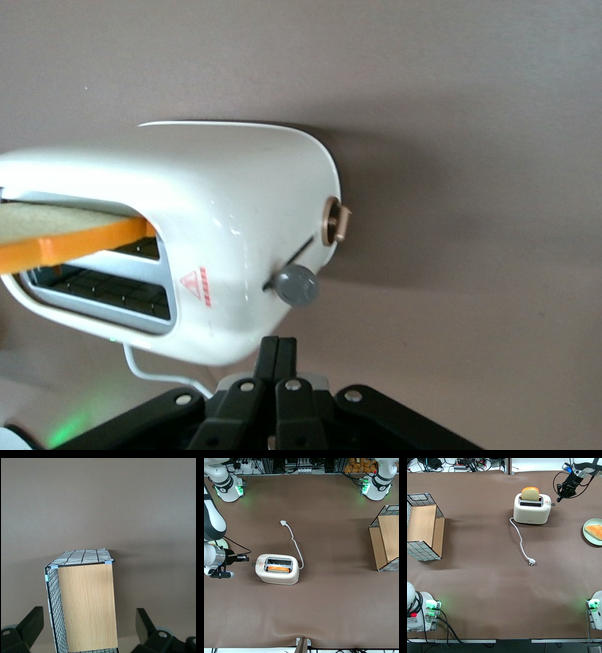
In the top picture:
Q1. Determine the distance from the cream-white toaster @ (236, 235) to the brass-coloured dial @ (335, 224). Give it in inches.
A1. 4.5 inches

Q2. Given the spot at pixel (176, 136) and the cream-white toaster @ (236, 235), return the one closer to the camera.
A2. the cream-white toaster @ (236, 235)

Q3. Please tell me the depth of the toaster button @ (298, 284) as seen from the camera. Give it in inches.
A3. 7.8 inches

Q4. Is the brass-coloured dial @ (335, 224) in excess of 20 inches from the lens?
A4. no

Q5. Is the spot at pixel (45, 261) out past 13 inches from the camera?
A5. no

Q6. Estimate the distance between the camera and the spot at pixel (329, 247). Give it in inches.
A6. 11.9 inches

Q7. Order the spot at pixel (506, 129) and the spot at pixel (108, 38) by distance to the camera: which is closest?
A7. the spot at pixel (506, 129)

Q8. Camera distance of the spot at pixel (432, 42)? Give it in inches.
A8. 10.1 inches

